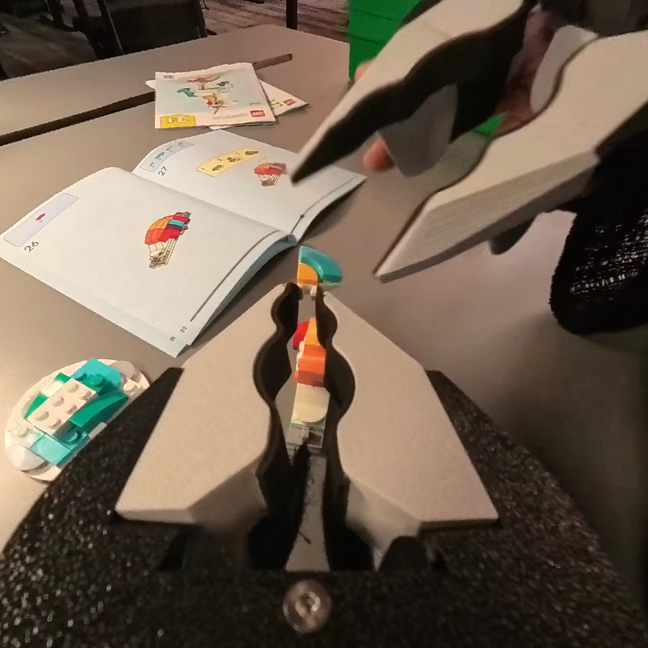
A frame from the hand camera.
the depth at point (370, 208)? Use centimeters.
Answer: Its depth is about 33.0 centimeters.
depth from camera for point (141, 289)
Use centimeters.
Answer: Depth: 23.3 centimeters.
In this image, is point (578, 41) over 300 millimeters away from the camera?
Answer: No
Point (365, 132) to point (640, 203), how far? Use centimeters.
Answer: Straight line: 13.4 centimeters.
